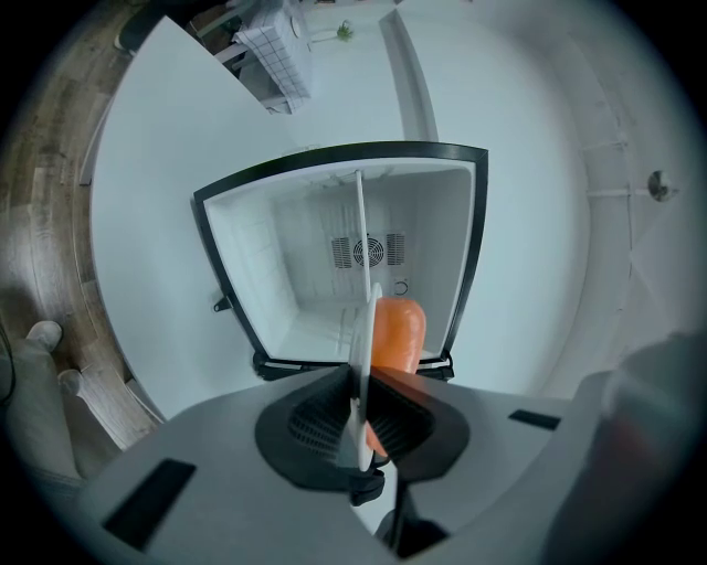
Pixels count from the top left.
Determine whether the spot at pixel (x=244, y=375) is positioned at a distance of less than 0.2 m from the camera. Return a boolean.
false
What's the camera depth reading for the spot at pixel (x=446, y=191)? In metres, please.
0.233 m or so.
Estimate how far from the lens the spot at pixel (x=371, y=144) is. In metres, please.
Looks like 0.170 m.
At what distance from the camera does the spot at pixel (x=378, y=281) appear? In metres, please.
Depth: 0.489 m.
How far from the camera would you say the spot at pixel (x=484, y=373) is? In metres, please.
The camera is 1.063 m from the spot at pixel (x=484, y=373).
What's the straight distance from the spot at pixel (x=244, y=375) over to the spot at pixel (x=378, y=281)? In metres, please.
My estimate is 0.435 m.
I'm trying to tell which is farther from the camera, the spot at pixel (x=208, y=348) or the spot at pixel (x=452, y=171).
The spot at pixel (x=208, y=348) is the farther one.
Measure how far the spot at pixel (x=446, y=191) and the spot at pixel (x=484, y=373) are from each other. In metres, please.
That's roughly 1.523 m.
